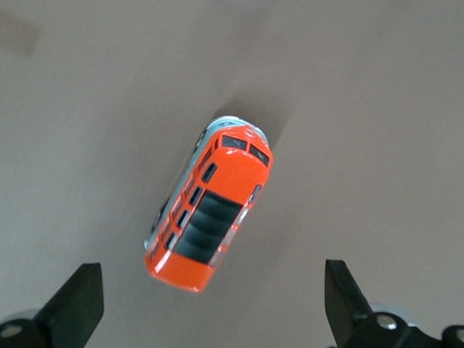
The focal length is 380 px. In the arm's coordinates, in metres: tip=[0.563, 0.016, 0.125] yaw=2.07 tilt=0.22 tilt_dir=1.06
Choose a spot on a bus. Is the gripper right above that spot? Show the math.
Bus: pixel (210, 205)
Going straight down, the gripper lands at: (208, 192)
Error right in the picture ≈ 0.001 m
Error up in the picture ≈ -0.009 m
Picture right, in the arm's axes = (cos(yaw), sin(yaw)) = (cos(2.07), sin(2.07)) = (-0.479, 0.878)
Picture up, in the arm's axes = (-sin(yaw), cos(yaw)) = (-0.878, -0.479)
Move = error right * picture right + error up * picture up = 0.001 * (-0.479, 0.878) + (-0.009) * (-0.878, -0.479) = (0.007, 0.005) m
Target = tip + move = (0.563, 0.016) + (0.007, 0.005) = (0.570, 0.021) m
Distance to move = sqrt(0.007^2 + 0.005^2) = 0.009 m
Lined up (within 0.02 m)? 0.009 < 0.02, so yes
